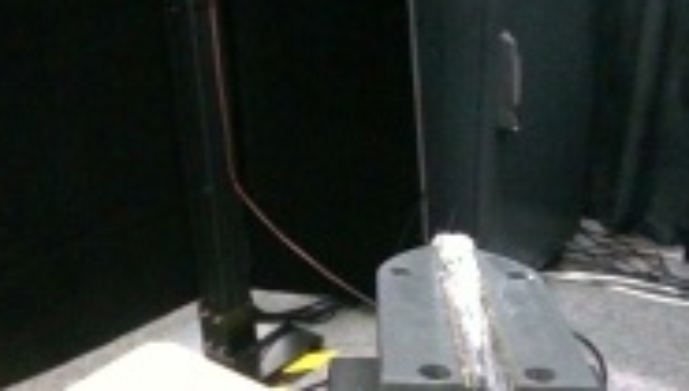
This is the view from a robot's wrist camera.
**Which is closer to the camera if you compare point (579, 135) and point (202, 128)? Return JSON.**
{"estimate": "point (202, 128)"}

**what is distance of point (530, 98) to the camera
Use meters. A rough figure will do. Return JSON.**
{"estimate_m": 1.7}

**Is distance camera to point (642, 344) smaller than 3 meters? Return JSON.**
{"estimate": true}

